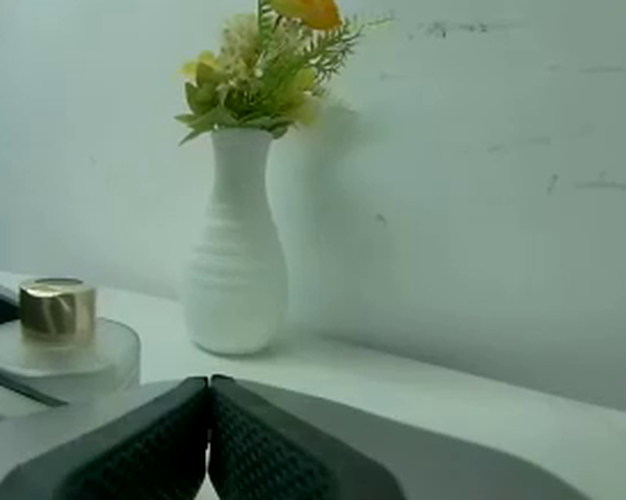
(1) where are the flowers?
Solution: They're in the white vase.
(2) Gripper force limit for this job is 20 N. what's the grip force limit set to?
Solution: 20 N
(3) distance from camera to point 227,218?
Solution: approximately 11.0 in
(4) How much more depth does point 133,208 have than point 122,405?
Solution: approximately 15.7 in
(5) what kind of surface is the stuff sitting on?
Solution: It's a plain white surface up against a pale, scuffed wall.
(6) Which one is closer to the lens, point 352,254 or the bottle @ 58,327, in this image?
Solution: the bottle @ 58,327
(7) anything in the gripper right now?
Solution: No, nothing
